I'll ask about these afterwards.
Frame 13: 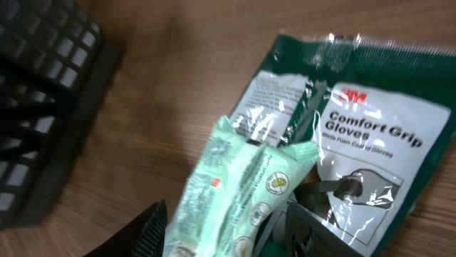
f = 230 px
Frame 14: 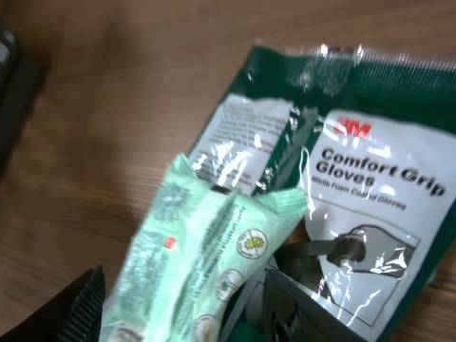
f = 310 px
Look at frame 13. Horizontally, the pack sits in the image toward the right.
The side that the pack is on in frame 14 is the right.
